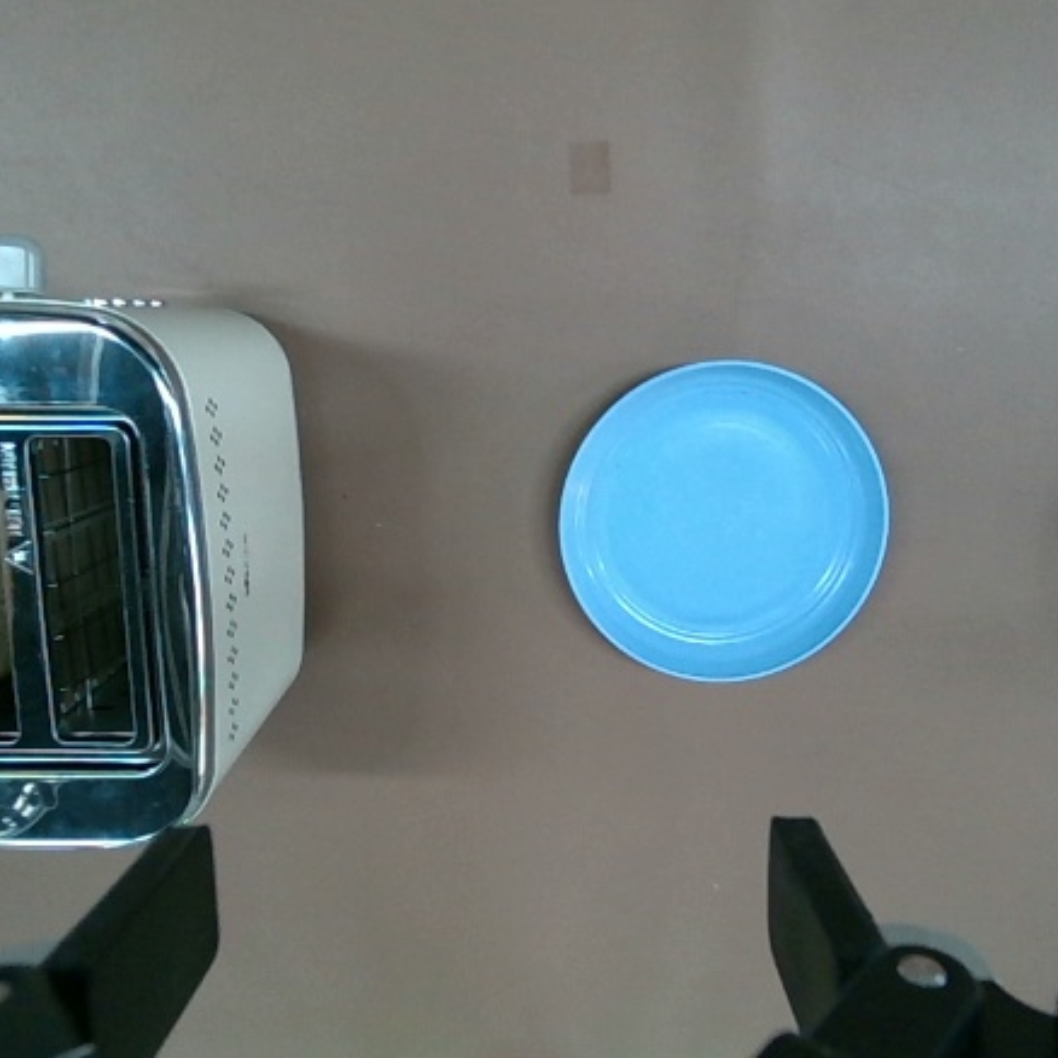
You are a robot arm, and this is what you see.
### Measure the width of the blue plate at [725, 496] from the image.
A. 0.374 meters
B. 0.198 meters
B

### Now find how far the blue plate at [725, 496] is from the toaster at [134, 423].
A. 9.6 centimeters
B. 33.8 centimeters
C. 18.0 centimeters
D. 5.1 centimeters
B

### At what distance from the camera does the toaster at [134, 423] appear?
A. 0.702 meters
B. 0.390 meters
B

